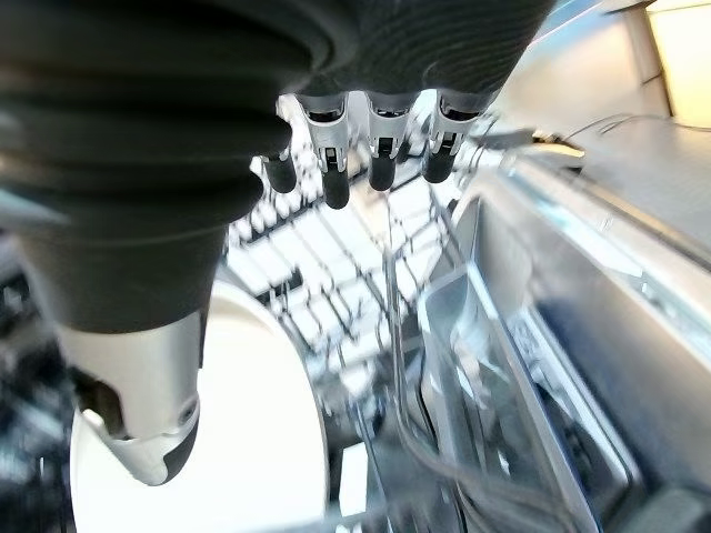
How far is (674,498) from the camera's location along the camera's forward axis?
12.9 centimetres

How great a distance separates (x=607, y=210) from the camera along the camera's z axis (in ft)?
0.749

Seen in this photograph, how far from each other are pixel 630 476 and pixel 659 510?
1.7 centimetres

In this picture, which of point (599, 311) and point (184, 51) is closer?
point (184, 51)

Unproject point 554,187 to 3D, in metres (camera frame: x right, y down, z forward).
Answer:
(0.171, -0.076, 0.279)

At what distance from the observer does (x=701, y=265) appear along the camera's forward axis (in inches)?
6.46

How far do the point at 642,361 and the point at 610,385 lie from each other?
19 millimetres

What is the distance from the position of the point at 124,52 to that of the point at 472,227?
37.4 cm

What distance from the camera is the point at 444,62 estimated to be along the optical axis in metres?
0.074

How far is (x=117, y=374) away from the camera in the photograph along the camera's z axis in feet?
0.231

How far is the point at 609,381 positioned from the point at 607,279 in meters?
0.056

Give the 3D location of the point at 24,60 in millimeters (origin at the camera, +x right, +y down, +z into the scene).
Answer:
(-35, -25, 39)

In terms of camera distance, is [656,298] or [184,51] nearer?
[184,51]

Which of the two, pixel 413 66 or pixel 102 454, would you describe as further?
pixel 102 454

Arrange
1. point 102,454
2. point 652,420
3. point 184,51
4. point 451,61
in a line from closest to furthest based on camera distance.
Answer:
point 184,51
point 451,61
point 652,420
point 102,454

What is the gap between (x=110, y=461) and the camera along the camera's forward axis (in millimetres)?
228

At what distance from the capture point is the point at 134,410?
0.255 ft

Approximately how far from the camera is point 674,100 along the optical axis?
1129 millimetres

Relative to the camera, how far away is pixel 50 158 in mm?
46

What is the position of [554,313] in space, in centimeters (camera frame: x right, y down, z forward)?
(13.7, 1.9, 22.4)

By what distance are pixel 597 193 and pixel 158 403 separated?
0.296m

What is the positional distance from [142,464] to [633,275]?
0.228 m

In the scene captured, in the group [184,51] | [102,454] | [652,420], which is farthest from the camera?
[102,454]
